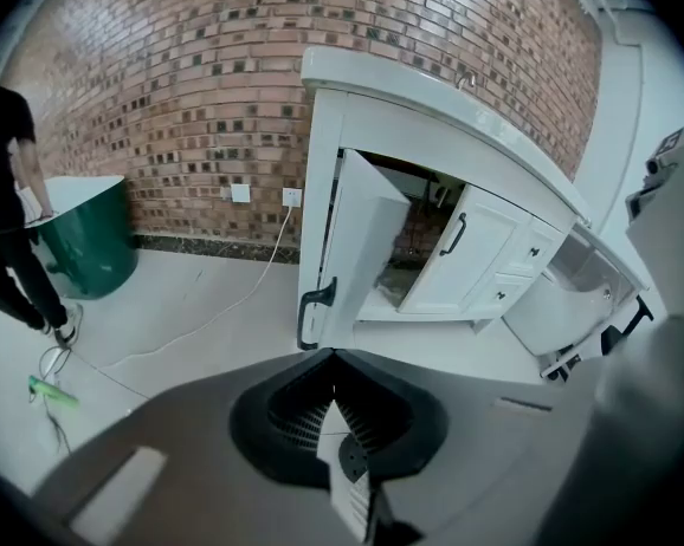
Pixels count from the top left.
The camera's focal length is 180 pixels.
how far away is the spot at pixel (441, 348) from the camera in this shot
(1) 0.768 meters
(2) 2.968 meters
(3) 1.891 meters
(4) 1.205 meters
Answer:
(1) 0.768 meters
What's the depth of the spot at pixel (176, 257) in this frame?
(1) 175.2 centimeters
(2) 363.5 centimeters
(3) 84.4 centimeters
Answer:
(3) 84.4 centimeters
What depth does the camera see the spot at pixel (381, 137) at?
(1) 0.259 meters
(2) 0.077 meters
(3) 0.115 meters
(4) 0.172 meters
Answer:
(1) 0.259 meters
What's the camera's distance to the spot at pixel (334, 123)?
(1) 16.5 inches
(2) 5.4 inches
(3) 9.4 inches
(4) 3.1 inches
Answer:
(3) 9.4 inches
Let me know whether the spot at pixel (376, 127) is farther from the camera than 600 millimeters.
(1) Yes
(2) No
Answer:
(2) No
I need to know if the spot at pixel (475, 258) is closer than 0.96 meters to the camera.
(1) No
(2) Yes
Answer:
(2) Yes
